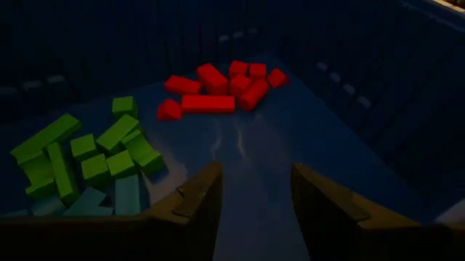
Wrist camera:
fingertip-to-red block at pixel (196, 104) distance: 30.8 cm
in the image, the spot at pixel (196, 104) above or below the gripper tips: above
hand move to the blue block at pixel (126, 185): 14.1 cm to the left / 11.1 cm down / 15.4 cm forward
